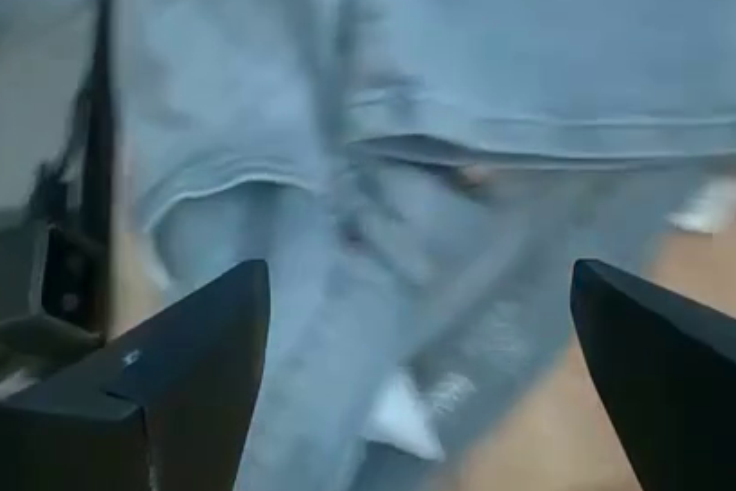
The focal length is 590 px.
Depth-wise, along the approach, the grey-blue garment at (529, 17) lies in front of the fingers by 15.4 cm.
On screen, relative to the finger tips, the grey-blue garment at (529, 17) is higher.
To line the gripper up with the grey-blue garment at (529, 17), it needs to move 5.3 cm to the right.
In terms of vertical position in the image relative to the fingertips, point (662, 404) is further down.
